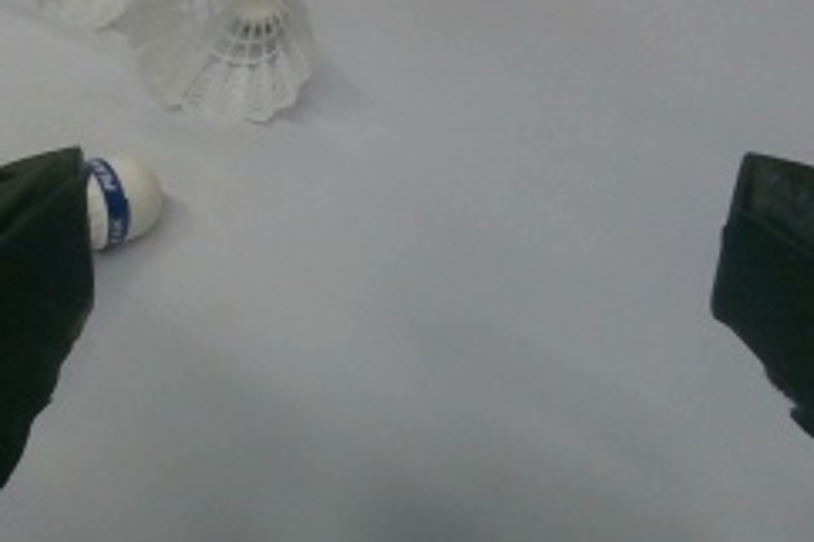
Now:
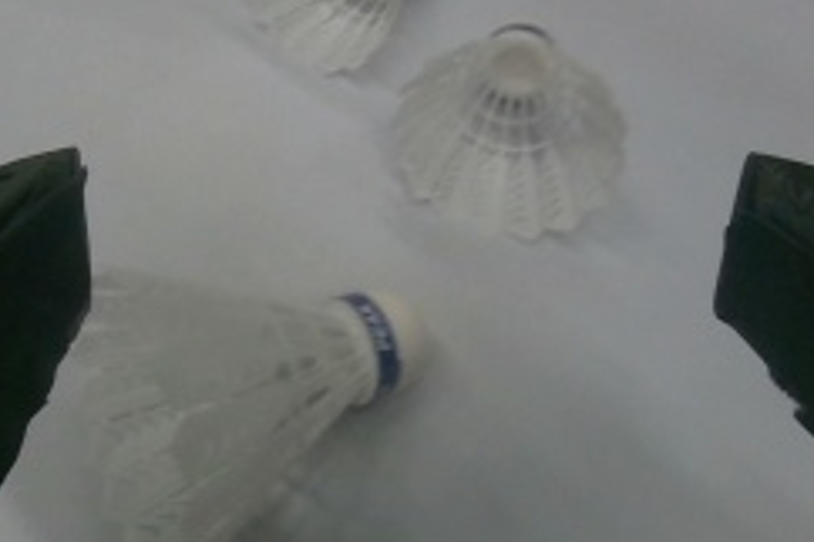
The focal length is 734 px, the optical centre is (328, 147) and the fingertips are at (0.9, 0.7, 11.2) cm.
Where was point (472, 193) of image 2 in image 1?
[219, 98]
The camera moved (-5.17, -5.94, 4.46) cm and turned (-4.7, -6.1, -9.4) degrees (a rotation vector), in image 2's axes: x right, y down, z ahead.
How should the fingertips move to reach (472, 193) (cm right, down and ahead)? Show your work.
Match in image 1: (219, 98)
Lens distortion: small
Corrected for the turn = (219, 98) rotated by (4.7, 6.1, 9.4) degrees = (311, 27)
Shift in y = 27 - 193 = -166 px
Pixels from centre = 27 - 147 = -120 px
Depth = (focal length · move down - pixels from centre · move ahead) / shift = (734 · (-5.94) - (-120) · 4.46) / (-166) = (-4359.96 - (-535.2)) / (-166) = -3824.76 / (-166) = 23.0 cm
Right of the camera = (x - centre x) · depth / focal length = (472 - 328) · 23.0 / 734 = 4.5 cm
Down from the camera = (y - centre y) · depth / focal length = (193 - 147) · 23.0 / 734 = 1.4 cm
From the fingertips = (right, down, depth) - fingertips = (4.5, 1.4, 23.0) - (0.9, 0.7, 11.2) = (3.6, 0.7, 11.8) cm
Would the fingertips close on that exact spot? no
